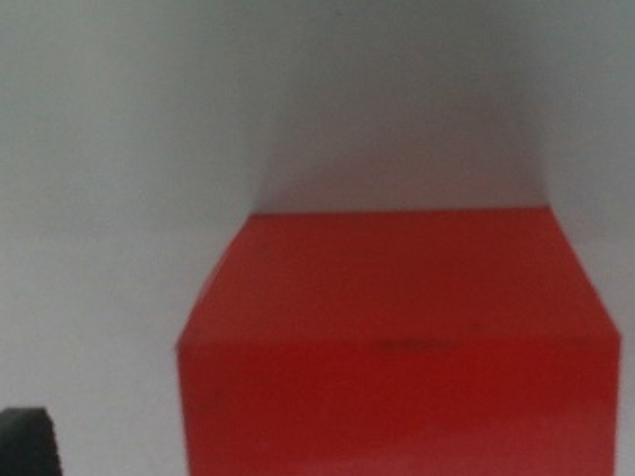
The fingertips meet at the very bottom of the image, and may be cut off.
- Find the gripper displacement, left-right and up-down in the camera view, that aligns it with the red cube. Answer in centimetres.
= 0.1 to the left; 1.8 up
